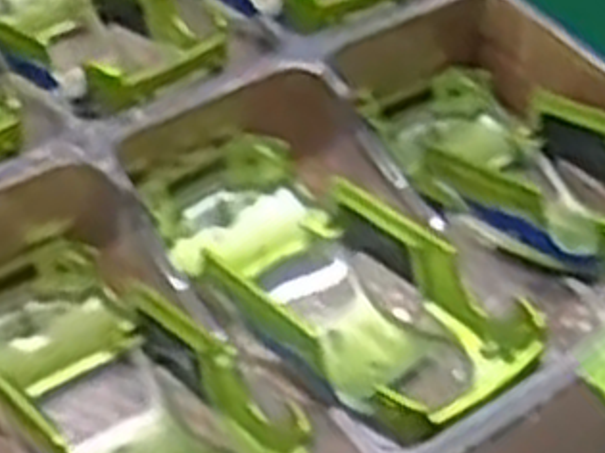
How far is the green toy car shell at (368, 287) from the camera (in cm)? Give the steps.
Edge pixels: (180, 156), (492, 398)
True size ≈ 11.5 cm
Size in pixels = √((492 − 180)² + (398 − 156)²) = 395 px
Focal length ≈ 1450 px
Depth = focal length × true size ÷ size in pixels = 1450 × 11.5 ÷ 395 = 42.2 cm
